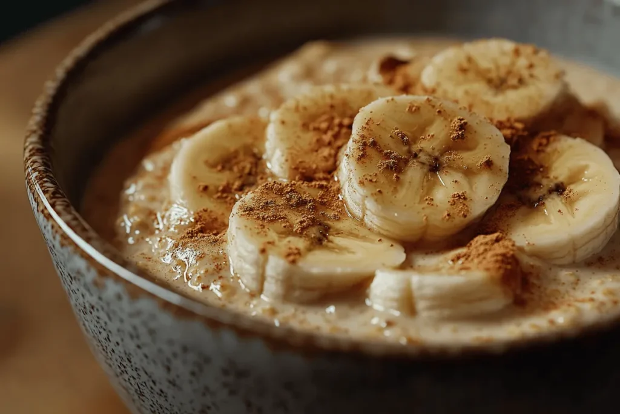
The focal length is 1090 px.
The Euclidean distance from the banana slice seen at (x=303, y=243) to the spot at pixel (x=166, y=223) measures 0.040 meters.
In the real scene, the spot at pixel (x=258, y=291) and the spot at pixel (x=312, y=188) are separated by 0.027 meters, point to point.
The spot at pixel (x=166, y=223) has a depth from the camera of 0.225 meters.
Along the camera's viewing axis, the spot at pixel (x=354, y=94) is 0.236 meters out.
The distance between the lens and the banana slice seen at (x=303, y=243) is 0.196 meters.
